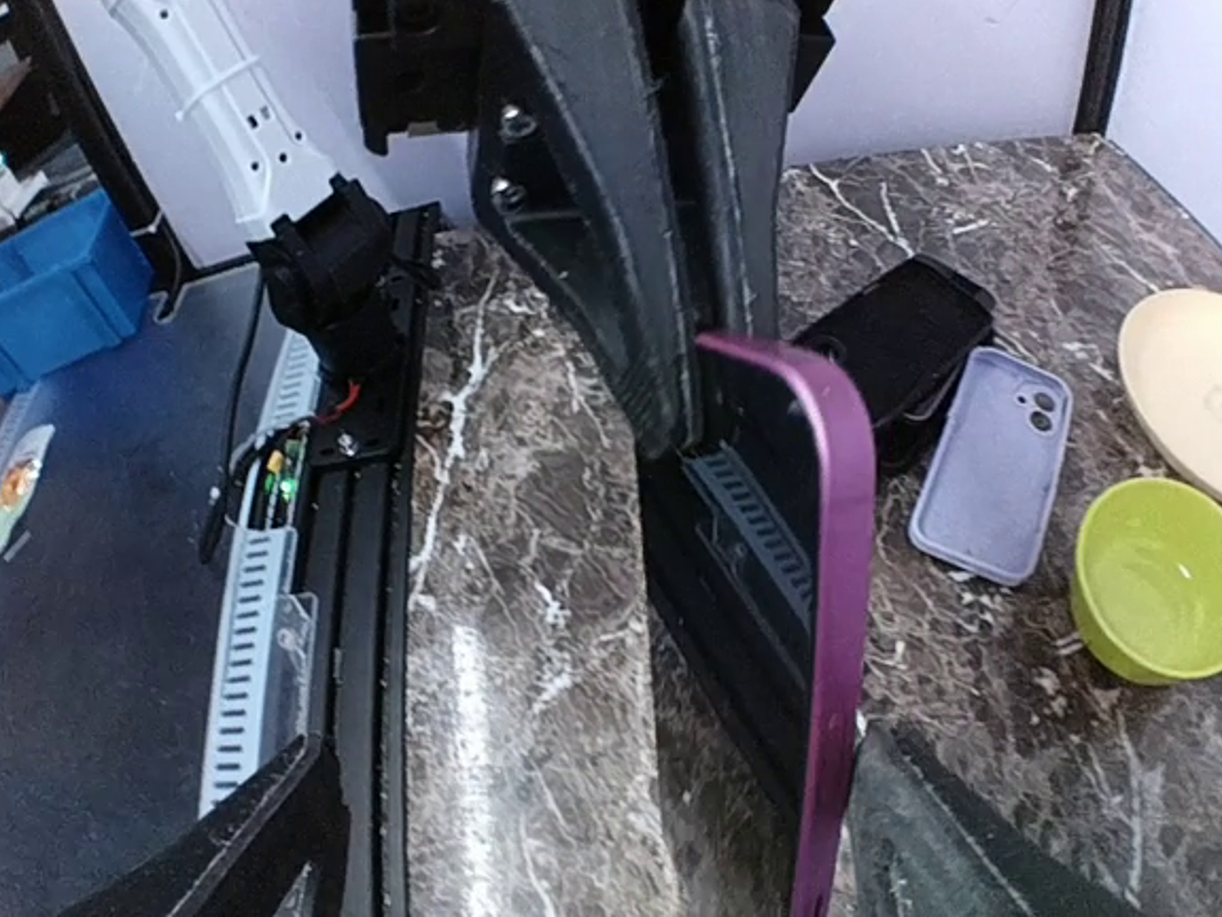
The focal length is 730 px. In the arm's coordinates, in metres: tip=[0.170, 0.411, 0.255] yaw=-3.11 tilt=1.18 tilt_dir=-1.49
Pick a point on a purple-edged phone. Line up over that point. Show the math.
Purple-edged phone: at (828, 601)
Going straight down, the gripper lands at: (678, 891)
Error right in the picture: about 0.031 m
Error up in the picture: about 0.014 m
Picture right, in the arm's axes = (cos(yaw), sin(yaw)) = (cos(-3.11), sin(-3.11)) = (-1.000, -0.032)
Picture up, in the arm's axes = (-sin(yaw), cos(yaw)) = (0.032, -1.000)
Move = error right * picture right + error up * picture up = 0.031 * (-1.000, -0.032) + 0.014 * (0.032, -1.000) = (-0.031, -0.015) m
Goal = tip + move = (0.170, 0.411) + (-0.031, -0.015) = (0.139, 0.396) m
Length of the move = sqrt((-0.031)^2 + (-0.015)^2) = 0.034 m
Already lined up (within 0.02 m)? 0.034 >= 0.02, so no
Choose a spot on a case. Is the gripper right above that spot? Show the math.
Case: at (993, 468)
Going straight down, the gripper lands at: (678, 891)
Error right in the picture: about 0.201 m
Error up in the picture: about 0.206 m
Picture right, in the arm's axes = (cos(yaw), sin(yaw)) = (cos(-3.11), sin(-3.11)) = (-1.000, -0.032)
Picture up, in the arm's axes = (-sin(yaw), cos(yaw)) = (0.032, -1.000)
Move = error right * picture right + error up * picture up = 0.201 * (-1.000, -0.032) + 0.206 * (0.032, -1.000) = (-0.194, -0.212) m
Goal = tip + move = (0.170, 0.411) + (-0.194, -0.212) = (-0.024, 0.199) m
Length of the move = sqrt((-0.194)^2 + (-0.212)^2) = 0.287 m
Lined up (within 0.02 m)? 0.287 >= 0.02, so no
